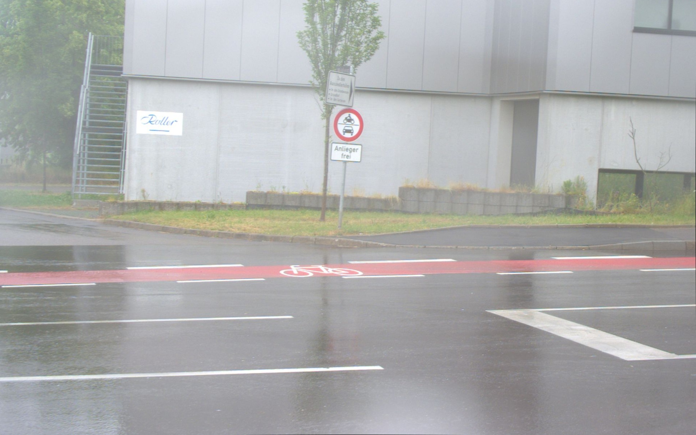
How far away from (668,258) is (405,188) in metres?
15.5

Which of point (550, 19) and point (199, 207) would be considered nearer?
point (199, 207)

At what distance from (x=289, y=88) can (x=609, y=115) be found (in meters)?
8.81

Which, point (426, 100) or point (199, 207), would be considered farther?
point (426, 100)

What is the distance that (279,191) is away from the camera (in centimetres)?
2851

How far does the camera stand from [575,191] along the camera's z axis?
97.6 ft

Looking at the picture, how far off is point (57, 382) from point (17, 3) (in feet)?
232

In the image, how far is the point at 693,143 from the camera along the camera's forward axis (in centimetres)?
3022

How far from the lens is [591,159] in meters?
29.9

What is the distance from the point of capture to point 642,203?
2843 centimetres

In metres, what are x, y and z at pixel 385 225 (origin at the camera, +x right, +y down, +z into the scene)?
(0.75, 0.23, 23.30)

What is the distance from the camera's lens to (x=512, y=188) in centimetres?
3403

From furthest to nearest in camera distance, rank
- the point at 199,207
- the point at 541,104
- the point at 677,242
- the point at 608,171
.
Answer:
the point at 541,104 > the point at 608,171 > the point at 199,207 > the point at 677,242

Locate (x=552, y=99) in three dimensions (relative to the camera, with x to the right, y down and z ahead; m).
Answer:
(5.03, -2.74, 30.20)

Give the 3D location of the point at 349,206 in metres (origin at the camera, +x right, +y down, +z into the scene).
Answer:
(0.09, -0.17, 28.69)

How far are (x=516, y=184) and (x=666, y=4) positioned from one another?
661 centimetres

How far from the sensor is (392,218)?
2557cm

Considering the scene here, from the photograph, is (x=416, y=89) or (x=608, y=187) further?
(x=416, y=89)

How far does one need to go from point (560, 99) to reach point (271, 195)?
7.33 m

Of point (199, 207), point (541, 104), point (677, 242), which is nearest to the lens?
point (677, 242)

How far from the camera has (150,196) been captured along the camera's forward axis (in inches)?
1315

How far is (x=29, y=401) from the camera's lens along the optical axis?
7.90 m

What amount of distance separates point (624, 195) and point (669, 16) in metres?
4.80
